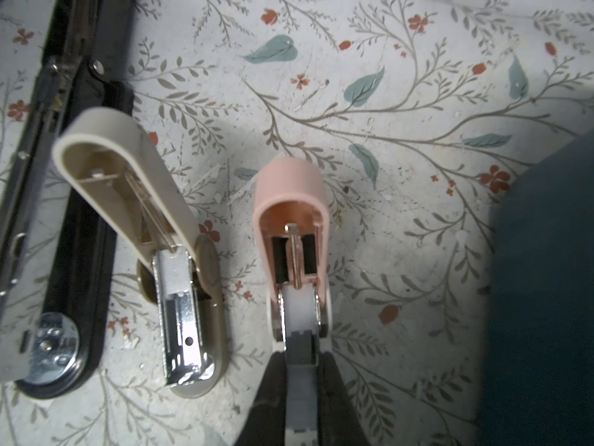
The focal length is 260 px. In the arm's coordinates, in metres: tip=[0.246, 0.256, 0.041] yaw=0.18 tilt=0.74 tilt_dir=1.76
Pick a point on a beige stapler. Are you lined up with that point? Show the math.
Beige stapler: at (130, 185)
Where the gripper would land, going straight down: (300, 366)
Gap right in the picture ≈ -0.057 m
Gap up in the picture ≈ 0.057 m
Picture right, in the arm's axes = (cos(yaw), sin(yaw)) = (cos(0.18), sin(0.18)) = (0.984, 0.179)
Picture up, in the arm's axes = (-sin(yaw), cos(yaw)) = (-0.179, 0.984)
Move = gap right × picture right + gap up × picture up = -0.057 × (0.984, 0.179) + 0.057 × (-0.179, 0.984) = (-0.066, 0.046) m
Goal = tip + move = (0.246, 0.256) + (-0.066, 0.046) = (0.180, 0.302) m
Distance to move = √((-0.066)² + 0.046²) = 0.080 m
Lined up (within 0.02 m)? 0.080 ≥ 0.02, so no
